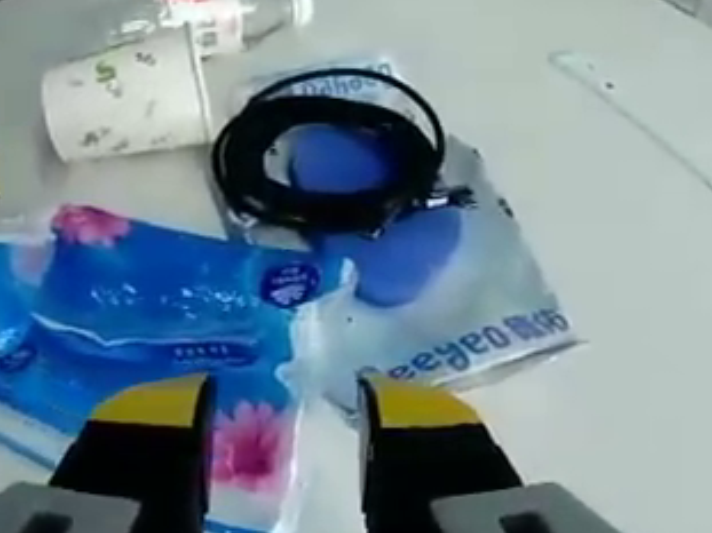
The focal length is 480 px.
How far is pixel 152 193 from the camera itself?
223 mm

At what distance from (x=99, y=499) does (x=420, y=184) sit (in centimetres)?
17.8

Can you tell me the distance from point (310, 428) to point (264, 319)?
0.054 meters

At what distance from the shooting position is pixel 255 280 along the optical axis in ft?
0.584

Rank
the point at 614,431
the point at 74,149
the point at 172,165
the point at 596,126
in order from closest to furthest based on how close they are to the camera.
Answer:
the point at 614,431
the point at 74,149
the point at 172,165
the point at 596,126

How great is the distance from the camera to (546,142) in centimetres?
29.8

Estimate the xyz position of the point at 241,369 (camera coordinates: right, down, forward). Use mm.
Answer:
(-33, 31, 138)

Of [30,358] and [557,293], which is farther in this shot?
[557,293]

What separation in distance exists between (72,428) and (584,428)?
188 mm

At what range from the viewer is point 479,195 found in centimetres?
23.3

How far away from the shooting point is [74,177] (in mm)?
222

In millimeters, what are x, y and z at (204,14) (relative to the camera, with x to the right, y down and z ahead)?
(-96, -162, 270)

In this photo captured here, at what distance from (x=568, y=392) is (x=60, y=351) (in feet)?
0.633

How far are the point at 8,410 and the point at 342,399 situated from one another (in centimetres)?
11.7

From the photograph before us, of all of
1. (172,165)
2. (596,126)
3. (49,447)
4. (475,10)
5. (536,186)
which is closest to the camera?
(49,447)

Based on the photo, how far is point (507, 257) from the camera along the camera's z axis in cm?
21.3

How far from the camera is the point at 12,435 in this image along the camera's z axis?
130 millimetres

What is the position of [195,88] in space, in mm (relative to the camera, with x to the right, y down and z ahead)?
(-73, -81, 203)

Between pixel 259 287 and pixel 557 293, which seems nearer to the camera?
pixel 259 287

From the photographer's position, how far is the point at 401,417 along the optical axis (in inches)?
3.52

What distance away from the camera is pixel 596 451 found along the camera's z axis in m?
0.167

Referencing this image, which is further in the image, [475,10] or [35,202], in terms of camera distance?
[475,10]

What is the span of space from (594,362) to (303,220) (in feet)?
0.475
